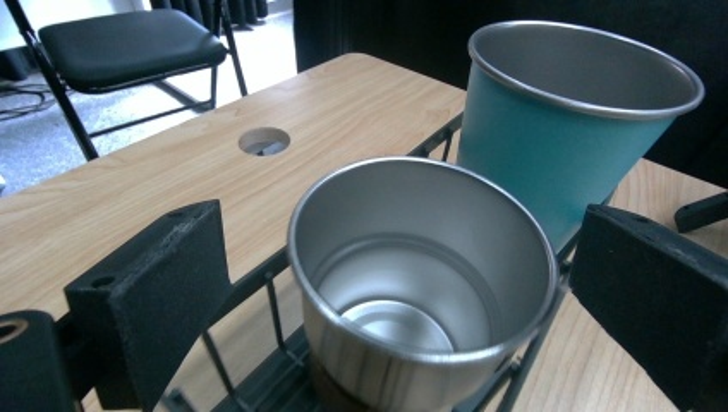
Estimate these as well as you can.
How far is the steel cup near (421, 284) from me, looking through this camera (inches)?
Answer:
approximately 6.3 in
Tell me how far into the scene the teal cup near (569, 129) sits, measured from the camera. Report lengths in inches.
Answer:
approximately 4.8 in
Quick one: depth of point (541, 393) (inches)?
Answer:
approximately 8.0 in
